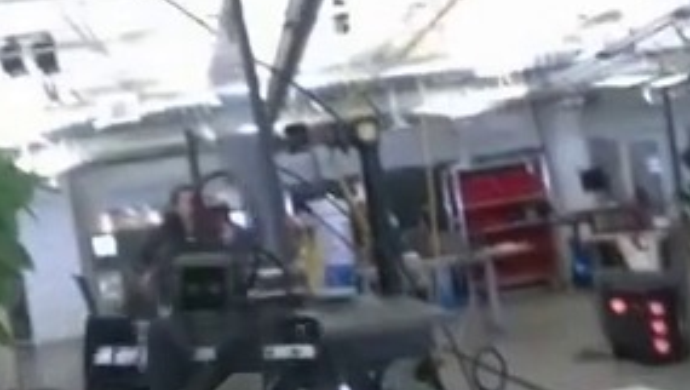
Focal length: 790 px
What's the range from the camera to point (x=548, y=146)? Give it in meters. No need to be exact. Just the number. 5.32
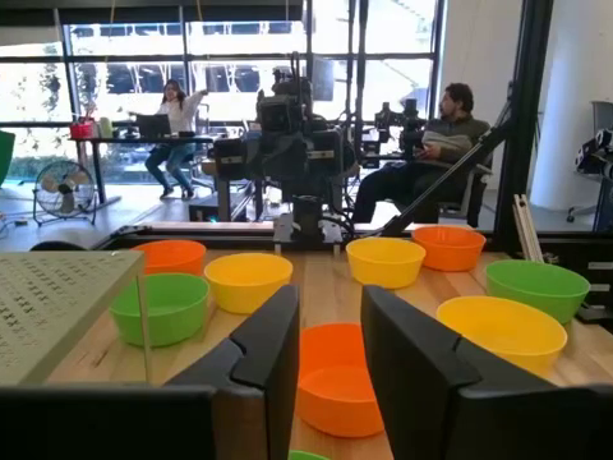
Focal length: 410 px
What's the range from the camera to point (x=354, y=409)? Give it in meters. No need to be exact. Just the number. 0.32
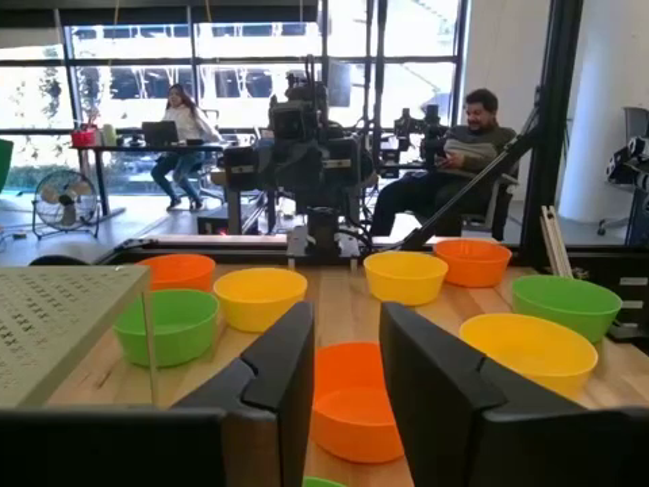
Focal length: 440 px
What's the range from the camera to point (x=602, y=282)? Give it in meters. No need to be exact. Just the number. 0.79
